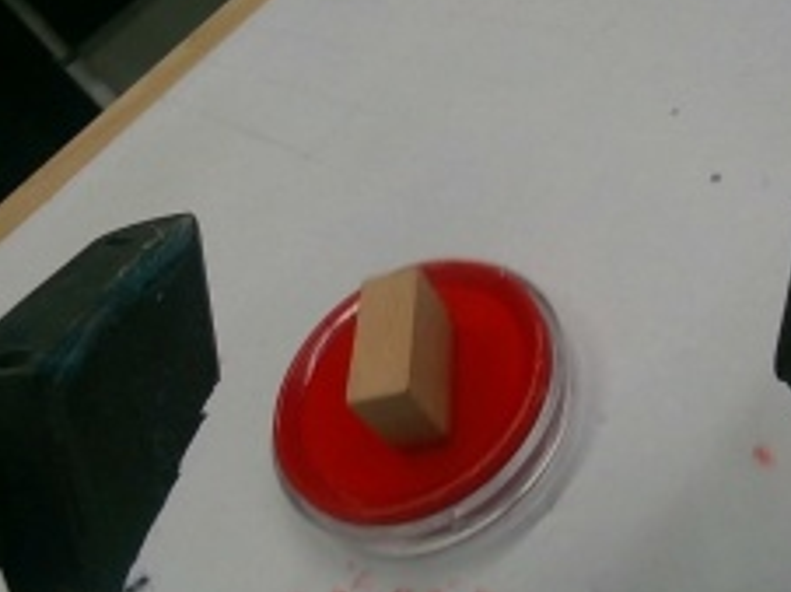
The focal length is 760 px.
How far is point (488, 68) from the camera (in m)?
0.291
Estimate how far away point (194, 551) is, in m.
0.205
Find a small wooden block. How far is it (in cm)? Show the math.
Position in the image: (404, 334)
Endpoints: (399, 271), (399, 443)
Size in the image = 443 - 271 = 172 px
Real size ≈ 4.0 cm
Depth = focal length * real size / size in the image = 760 * 4.0 / 172 = 17.7 cm
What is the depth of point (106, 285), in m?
0.081
